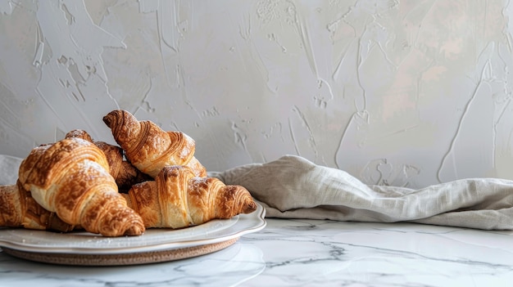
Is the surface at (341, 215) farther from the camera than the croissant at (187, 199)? yes
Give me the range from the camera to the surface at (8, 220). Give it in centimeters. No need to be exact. I'd estimate 74 cm.
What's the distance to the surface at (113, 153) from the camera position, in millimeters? Its depth is about 805 mm.
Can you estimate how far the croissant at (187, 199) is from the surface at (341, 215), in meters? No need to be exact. Approximately 0.23 m.
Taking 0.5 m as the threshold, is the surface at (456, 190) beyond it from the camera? yes
